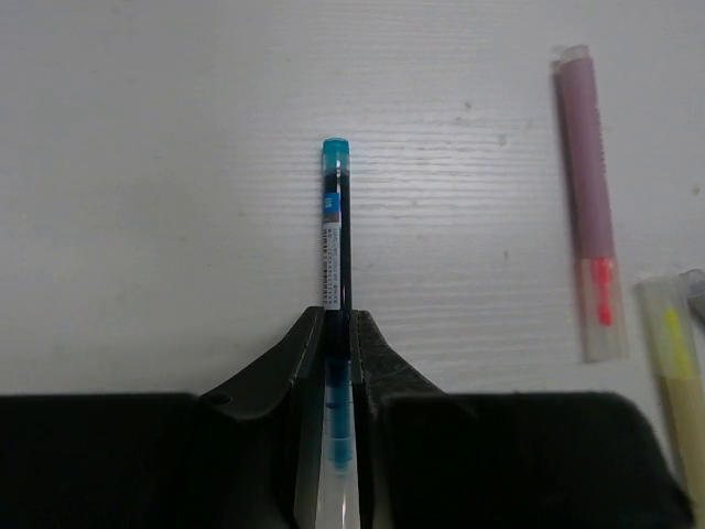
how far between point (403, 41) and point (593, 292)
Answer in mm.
120

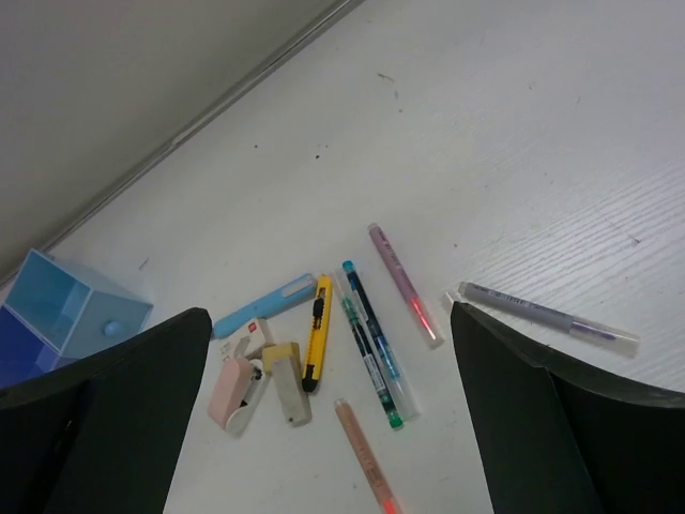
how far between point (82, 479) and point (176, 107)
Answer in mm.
589

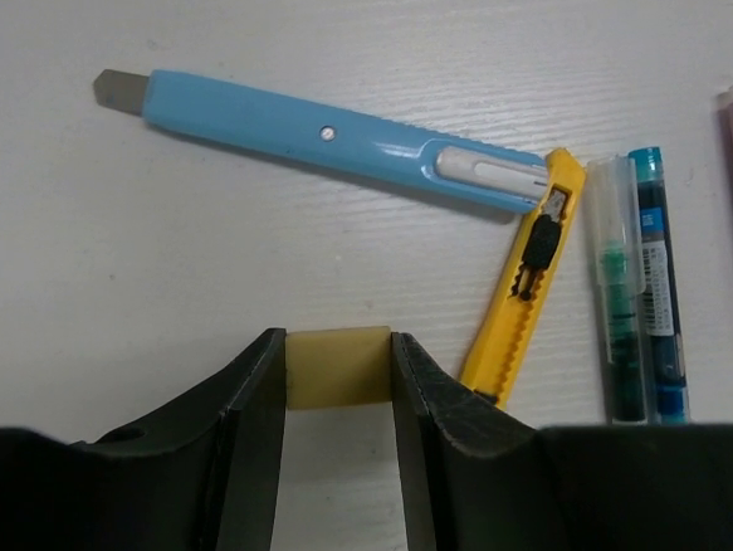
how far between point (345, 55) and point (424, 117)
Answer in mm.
32

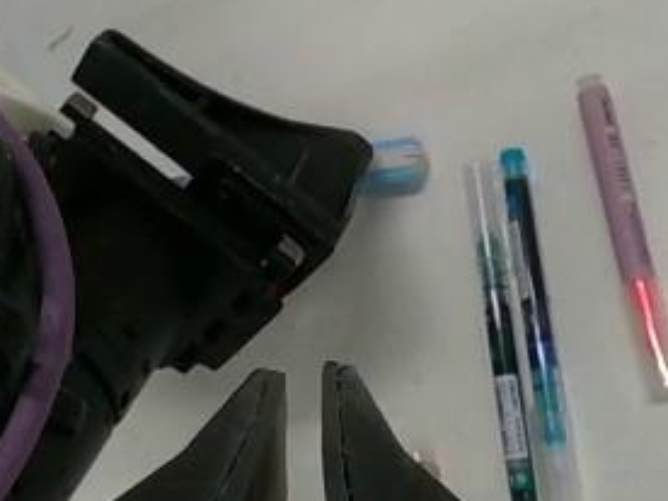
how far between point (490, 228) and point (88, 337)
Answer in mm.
165

